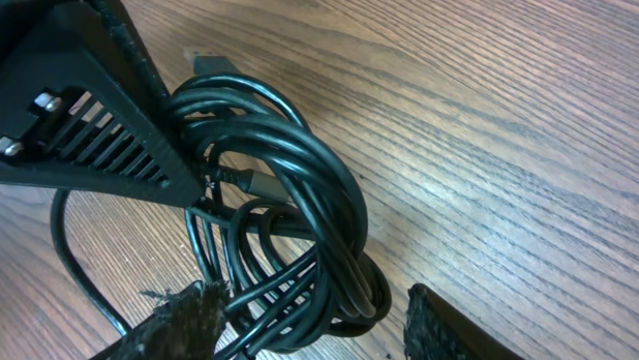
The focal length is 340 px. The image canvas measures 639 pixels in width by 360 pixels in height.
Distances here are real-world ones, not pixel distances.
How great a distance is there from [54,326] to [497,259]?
336 mm

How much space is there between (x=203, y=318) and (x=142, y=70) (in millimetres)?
94

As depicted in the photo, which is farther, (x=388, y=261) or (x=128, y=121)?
(x=388, y=261)

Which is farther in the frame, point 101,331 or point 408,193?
point 101,331

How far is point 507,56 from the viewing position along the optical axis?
220 mm

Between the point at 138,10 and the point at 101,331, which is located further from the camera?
the point at 138,10

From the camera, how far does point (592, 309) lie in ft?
0.595

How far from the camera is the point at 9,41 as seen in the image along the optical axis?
83 mm

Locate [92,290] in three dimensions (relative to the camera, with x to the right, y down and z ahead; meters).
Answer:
(-0.181, 0.088, 0.264)

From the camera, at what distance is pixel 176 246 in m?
0.254

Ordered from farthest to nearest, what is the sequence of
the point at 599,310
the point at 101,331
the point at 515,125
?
1. the point at 101,331
2. the point at 515,125
3. the point at 599,310

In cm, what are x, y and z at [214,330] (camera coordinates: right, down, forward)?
(-2.8, 4.0, 8.9)

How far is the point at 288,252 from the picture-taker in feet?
0.758

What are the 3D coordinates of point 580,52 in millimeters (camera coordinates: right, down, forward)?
(163, -80, 209)

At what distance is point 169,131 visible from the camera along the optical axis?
0.126m

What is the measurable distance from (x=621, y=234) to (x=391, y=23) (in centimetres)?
19.4

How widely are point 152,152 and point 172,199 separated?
2.4 cm

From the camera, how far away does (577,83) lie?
206 millimetres

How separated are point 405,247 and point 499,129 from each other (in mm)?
95

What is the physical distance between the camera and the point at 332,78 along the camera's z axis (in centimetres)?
24.9

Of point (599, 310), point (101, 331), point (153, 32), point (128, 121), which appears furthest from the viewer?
point (153, 32)

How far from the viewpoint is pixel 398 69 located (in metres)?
0.237

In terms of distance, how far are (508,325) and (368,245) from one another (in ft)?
0.293
